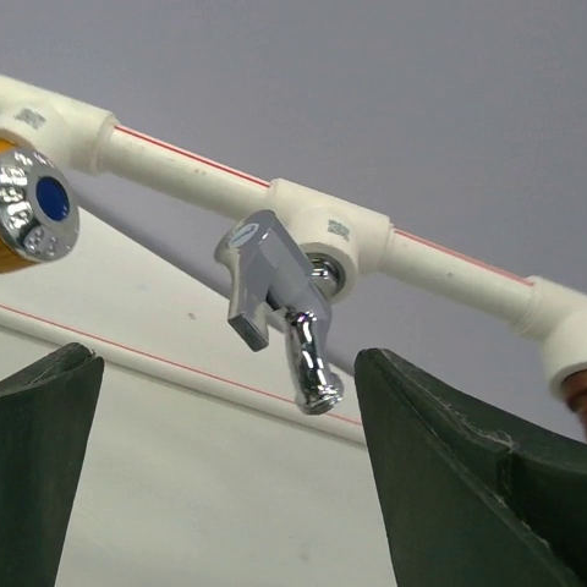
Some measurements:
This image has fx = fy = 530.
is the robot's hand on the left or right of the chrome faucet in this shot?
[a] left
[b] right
a
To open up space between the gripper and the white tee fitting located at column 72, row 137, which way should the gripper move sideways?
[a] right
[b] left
a
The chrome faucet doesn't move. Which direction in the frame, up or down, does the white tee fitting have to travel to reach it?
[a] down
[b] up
a
